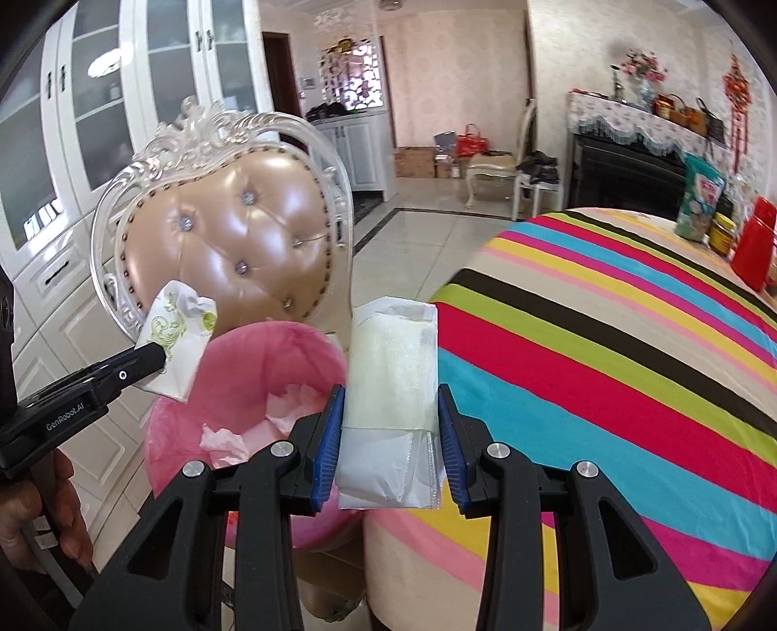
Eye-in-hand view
Question: Where along the depth axis is the flat white plastic packet, counting from the camera?
Answer: Roughly 11.5 cm.

Question: check: width of the flat white plastic packet < 5 cm? Write 1 for yes and 0 for no.
Answer: 1

Question: I'm trying to tell which is farther from the camera, the bin or the striped cloth.
Answer: The bin, by depth.

Question: Roughly how far is the flat white plastic packet @ [391, 379] from the bin @ [272, 359] in the actual scene?
Answer: About 27.6 cm.

